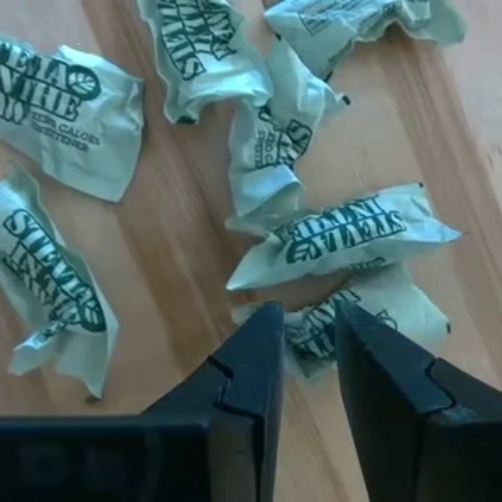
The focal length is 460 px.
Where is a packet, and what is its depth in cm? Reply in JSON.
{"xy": [57, 103], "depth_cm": 10.5}
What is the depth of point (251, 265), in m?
0.106
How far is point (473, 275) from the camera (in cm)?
12.8
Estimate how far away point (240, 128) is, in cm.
10.9
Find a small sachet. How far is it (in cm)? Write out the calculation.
Location: (364, 234)
Endpoints: (236, 269), (433, 213)
Span in the image = sqrt((433 - 236)^2 + (269 - 213)^2) = 205 px
Actual span: about 5.3 cm
Depth = focal length * actual span / span in the image = 460 * 5.3 / 205 = 11.9 cm
